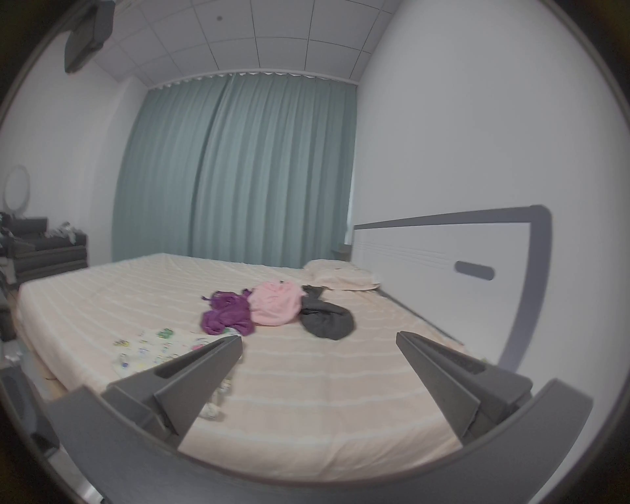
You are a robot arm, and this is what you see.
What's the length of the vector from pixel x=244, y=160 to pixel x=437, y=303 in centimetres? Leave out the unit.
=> 210
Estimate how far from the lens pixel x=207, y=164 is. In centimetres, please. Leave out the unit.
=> 164
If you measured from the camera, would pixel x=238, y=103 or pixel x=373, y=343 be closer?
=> pixel x=373, y=343
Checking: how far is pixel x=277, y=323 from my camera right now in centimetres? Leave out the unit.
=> 55
